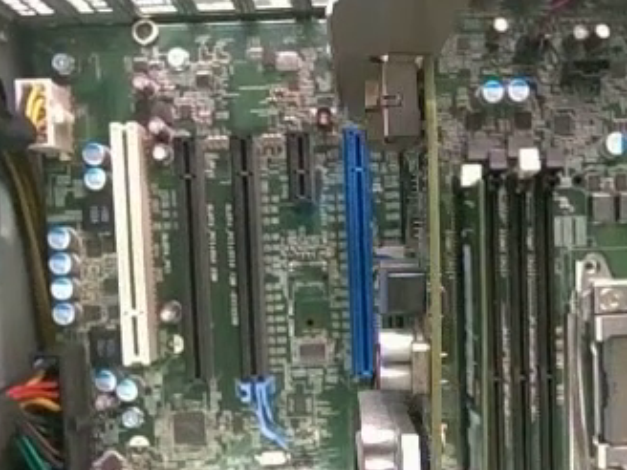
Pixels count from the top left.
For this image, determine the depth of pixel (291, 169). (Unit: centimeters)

27.5

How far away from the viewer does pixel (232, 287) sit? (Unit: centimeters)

28.2

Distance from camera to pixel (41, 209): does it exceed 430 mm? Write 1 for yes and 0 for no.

0

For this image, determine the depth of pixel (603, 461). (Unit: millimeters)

273

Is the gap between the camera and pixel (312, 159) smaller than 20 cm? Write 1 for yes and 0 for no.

0

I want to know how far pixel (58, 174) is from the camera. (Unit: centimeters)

28.4

